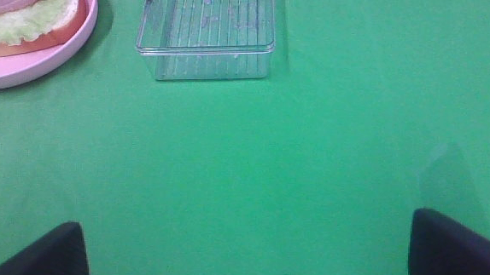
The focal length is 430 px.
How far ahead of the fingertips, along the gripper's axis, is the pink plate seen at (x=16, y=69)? About 34.8 cm.
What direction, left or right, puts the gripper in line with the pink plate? Left.
